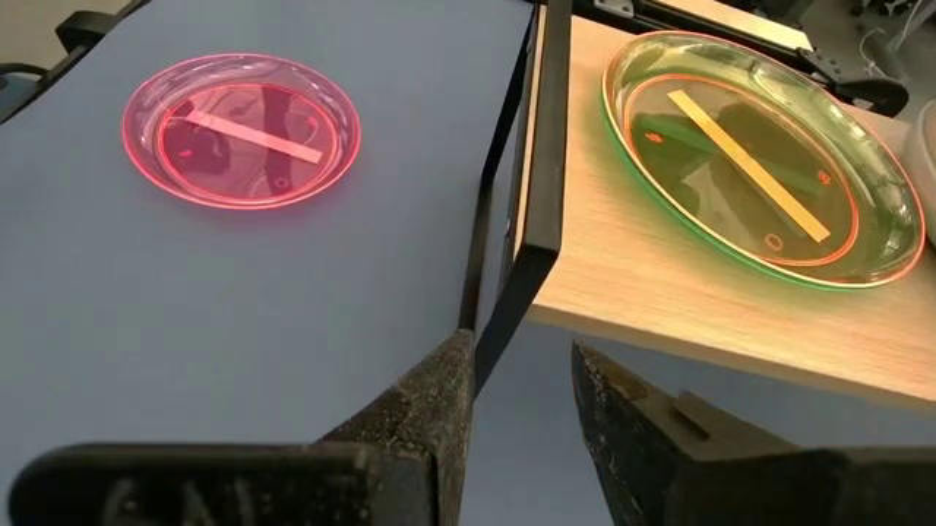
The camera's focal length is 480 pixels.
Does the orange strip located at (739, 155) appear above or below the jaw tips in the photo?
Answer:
above
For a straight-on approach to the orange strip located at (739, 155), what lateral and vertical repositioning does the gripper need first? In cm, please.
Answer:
right 11.9, up 2.6
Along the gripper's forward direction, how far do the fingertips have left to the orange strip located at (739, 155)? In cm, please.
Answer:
13.5
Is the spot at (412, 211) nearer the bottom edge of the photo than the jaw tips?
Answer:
no
